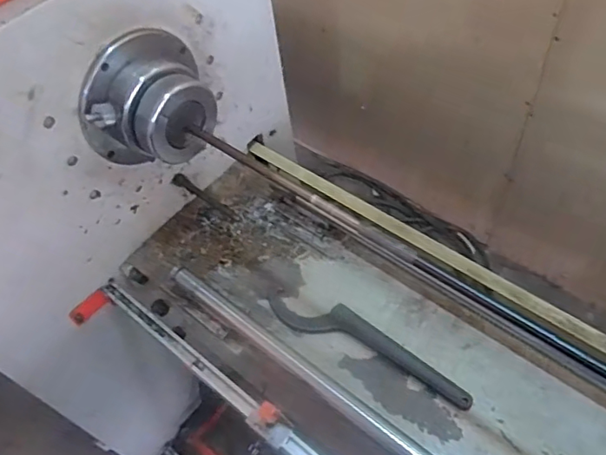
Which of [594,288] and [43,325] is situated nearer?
[43,325]

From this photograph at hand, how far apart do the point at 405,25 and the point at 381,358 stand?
0.974m

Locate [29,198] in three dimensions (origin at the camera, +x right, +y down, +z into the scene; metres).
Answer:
(-0.357, -0.038, 0.709)

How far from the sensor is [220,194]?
95.8 centimetres

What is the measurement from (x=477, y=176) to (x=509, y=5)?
0.459 m

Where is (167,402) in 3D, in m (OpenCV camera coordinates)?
(-0.314, 0.406, 1.259)

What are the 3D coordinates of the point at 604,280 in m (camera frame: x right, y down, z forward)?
(0.802, 0.142, 1.441)

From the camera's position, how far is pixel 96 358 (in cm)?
96.1

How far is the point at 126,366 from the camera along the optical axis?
1.040 m

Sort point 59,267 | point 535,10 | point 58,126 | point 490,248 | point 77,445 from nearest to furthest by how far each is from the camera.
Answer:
point 58,126
point 59,267
point 535,10
point 77,445
point 490,248

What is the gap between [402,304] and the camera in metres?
0.822

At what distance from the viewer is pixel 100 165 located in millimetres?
764

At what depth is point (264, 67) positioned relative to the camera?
934mm

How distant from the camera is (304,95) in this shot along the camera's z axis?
1594 mm

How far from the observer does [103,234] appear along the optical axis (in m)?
0.843

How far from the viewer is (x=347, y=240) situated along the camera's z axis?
889 millimetres

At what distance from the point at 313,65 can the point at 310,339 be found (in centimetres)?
96.9

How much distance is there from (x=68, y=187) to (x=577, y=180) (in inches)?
47.35

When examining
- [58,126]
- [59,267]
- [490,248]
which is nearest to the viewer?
[58,126]

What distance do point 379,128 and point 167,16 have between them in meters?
0.956

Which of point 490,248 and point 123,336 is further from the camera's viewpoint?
point 490,248

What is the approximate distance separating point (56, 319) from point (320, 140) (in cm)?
103.0

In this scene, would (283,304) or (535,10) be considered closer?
(283,304)
